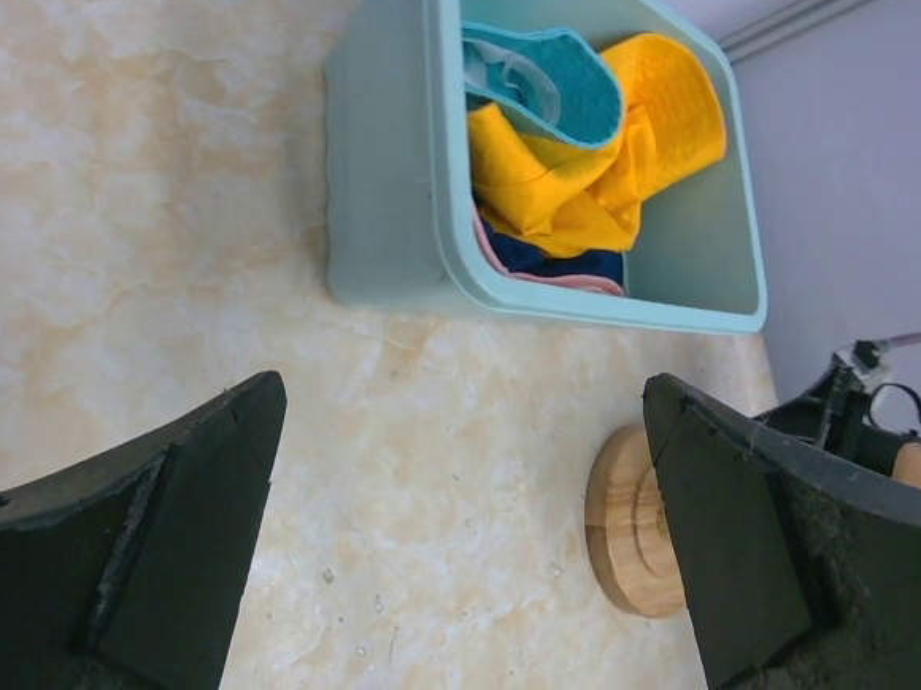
Would the hand remain short of the orange-yellow hat following a 100 mm forward move along its axis? Write 1 for yes and 0 for no.
=> 1
How far is the orange-yellow hat laterally from where the fingertips are in millimetres?
=> right: 62 mm
how far forward along the gripper's axis is the round wooden stand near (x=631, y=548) relative to the finger tips
I need it in millimetres.
=> 84 mm
How far sideways must you move the gripper to be aligned with the round wooden stand in millimetres?
=> right: 128 mm
